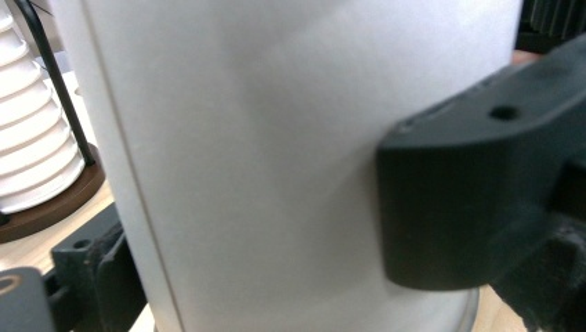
Q: I want to know how far point (x=22, y=242) is from the camera. Roughly is fine.
A: 19 centimetres
Q: What's the distance to point (x=87, y=184) from the camera position? Roughly is fine.
A: 21 centimetres
Q: What's nearer the camera in this picture, point (x=3, y=80) or point (x=71, y=186)?
A: Point (x=3, y=80)
Q: distance from point (x=3, y=80) to point (x=75, y=144)? Roughly is fine.
A: 6 centimetres
